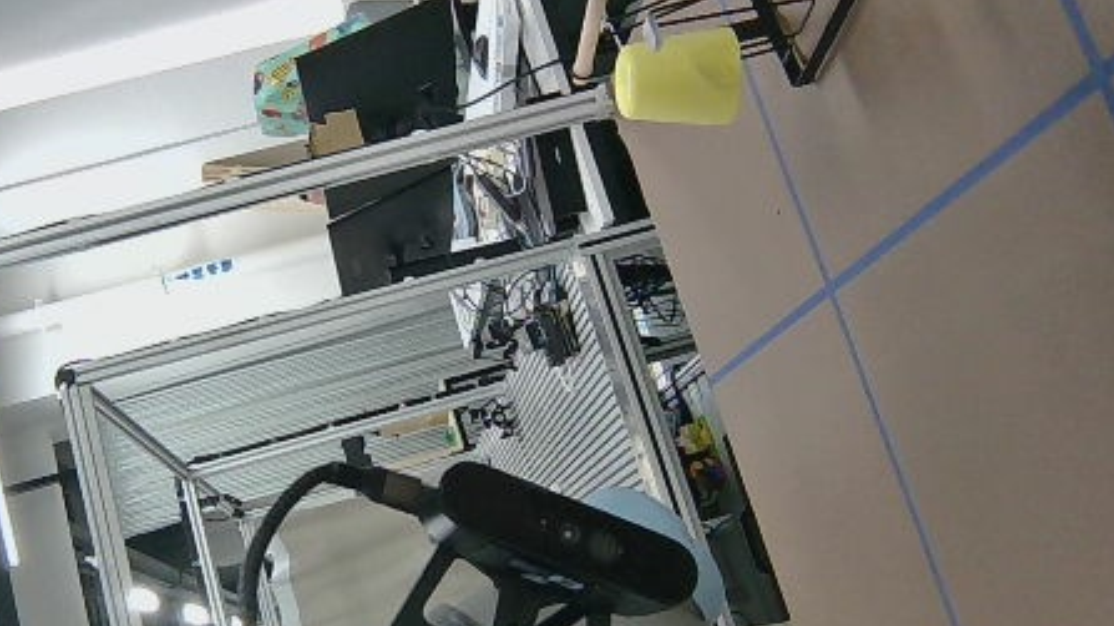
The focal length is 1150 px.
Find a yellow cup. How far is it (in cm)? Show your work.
Pixel: (686, 81)
Opposite edges: (614, 76), (741, 76)
Size in pixels = 741 − 614 = 127 px
Real size ≈ 9.6 cm
Depth = focal length × real size ÷ size in pixels = 1150 × 9.6 ÷ 127 = 86.9 cm
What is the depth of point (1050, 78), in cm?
66.4
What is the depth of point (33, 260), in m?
1.45
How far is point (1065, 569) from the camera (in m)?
0.78
